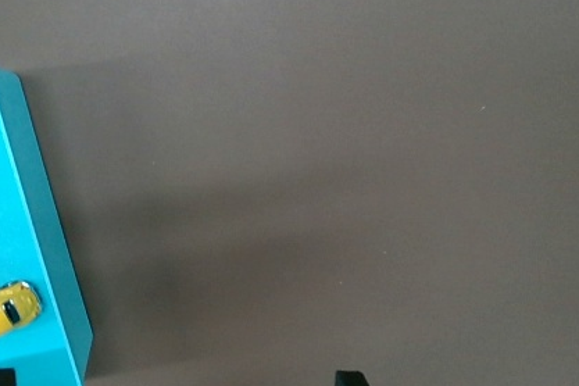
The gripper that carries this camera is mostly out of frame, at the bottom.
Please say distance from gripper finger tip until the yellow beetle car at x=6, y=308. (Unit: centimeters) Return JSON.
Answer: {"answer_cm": 41.4}
